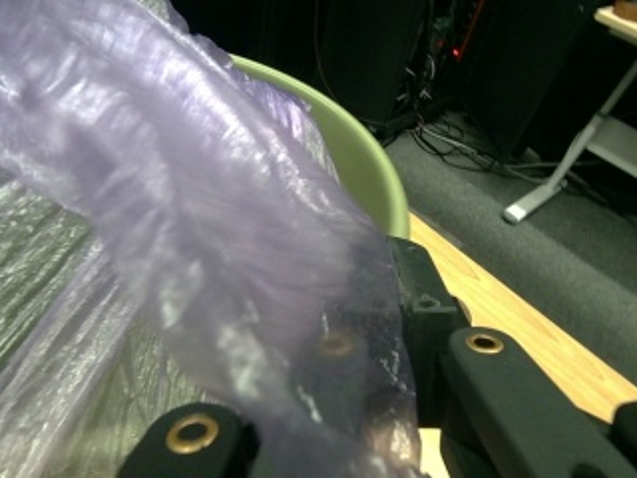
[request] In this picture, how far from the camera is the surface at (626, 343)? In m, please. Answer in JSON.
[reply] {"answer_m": 1.289}
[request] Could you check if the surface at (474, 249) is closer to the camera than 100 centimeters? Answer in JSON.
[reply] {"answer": false}
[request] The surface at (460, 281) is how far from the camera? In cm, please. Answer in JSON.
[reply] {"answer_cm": 43.3}
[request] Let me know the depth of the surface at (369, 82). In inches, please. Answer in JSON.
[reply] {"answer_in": 63.2}
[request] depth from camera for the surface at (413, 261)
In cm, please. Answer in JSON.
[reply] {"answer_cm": 9.1}
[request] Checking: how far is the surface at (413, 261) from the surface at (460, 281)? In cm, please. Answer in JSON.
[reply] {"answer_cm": 36.6}
